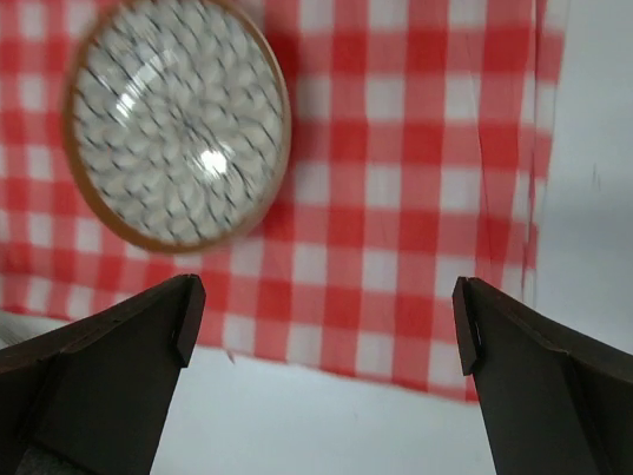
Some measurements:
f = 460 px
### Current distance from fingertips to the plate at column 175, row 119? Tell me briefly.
Estimated at 29.0cm.

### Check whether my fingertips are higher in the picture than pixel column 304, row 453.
Yes.

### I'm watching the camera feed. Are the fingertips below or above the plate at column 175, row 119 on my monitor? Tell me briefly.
The fingertips appear below the plate at column 175, row 119 in the photo.

